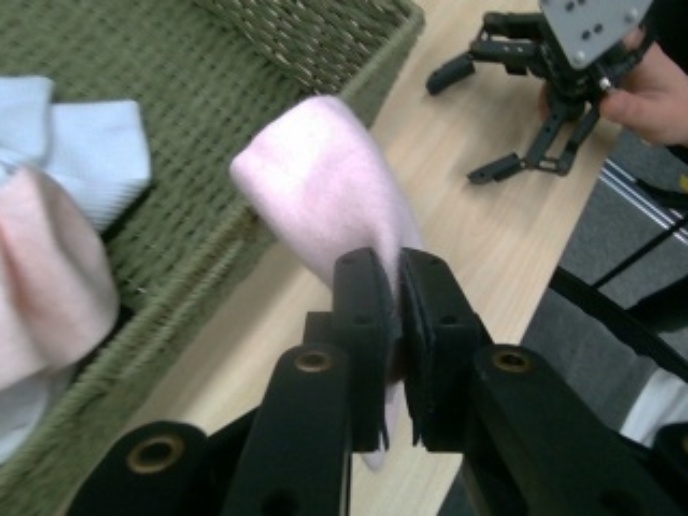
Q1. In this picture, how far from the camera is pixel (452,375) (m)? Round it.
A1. Pixel (452,375) sits about 0.08 m away.

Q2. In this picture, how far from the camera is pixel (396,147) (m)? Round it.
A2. Roughly 0.36 m.

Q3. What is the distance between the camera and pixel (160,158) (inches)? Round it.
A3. About 12 in from the camera.

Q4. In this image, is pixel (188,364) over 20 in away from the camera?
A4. no

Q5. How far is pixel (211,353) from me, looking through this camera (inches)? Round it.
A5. About 11 in from the camera.

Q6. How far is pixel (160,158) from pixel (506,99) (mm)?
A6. About 294 mm apart.

